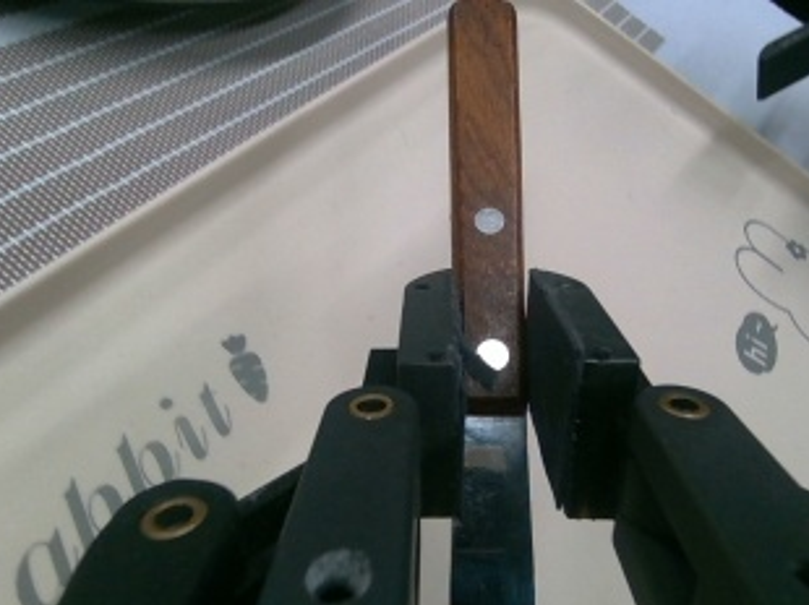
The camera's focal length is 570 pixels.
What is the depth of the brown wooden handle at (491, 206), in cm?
10.9
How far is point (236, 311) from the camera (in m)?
0.158
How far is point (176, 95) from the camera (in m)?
0.192
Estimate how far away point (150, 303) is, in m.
0.151
